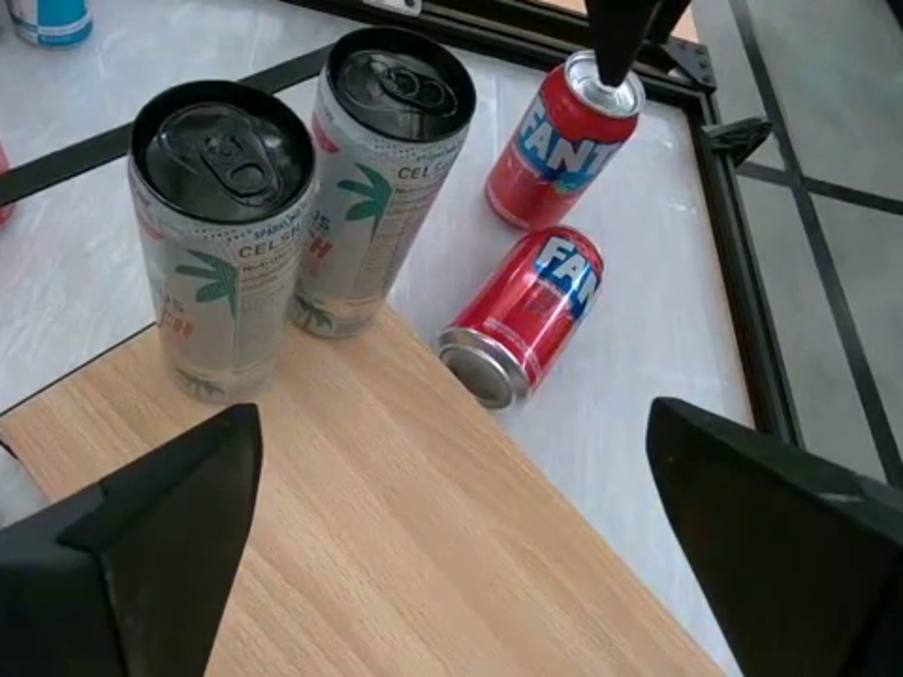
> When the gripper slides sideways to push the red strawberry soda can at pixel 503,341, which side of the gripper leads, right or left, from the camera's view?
right
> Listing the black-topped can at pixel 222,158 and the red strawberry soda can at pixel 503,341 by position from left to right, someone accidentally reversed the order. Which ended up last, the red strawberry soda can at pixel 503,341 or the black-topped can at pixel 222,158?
the black-topped can
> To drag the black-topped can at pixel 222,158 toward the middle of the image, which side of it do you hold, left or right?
right
